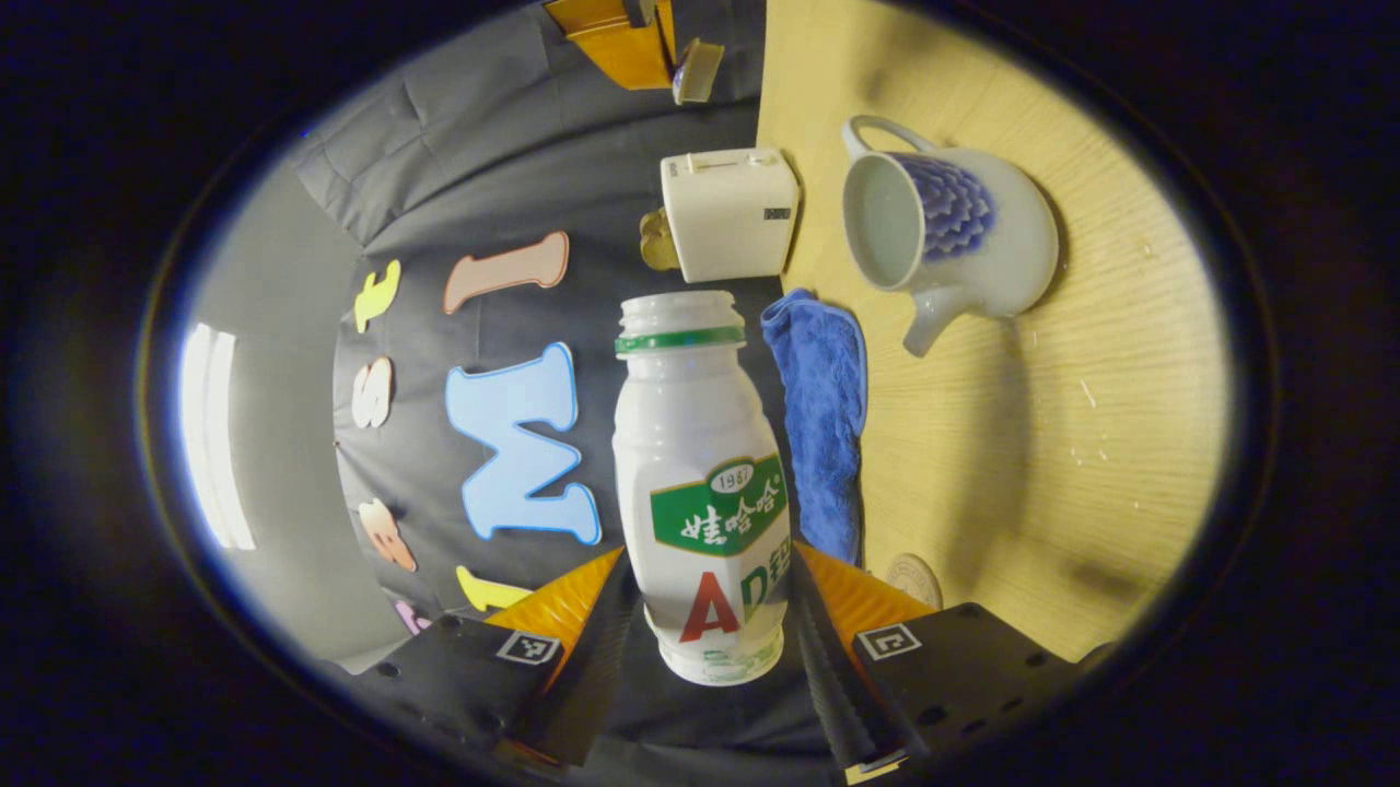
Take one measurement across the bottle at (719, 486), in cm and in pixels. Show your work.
Physical span: about 4.9 cm
Edge pixels: (618, 500), (783, 478)
Span in the image = sqrt((783 - 618)^2 + (500 - 478)^2) = 166 px
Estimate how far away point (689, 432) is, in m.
0.089
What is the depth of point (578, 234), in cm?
59.4
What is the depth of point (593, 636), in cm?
7.3
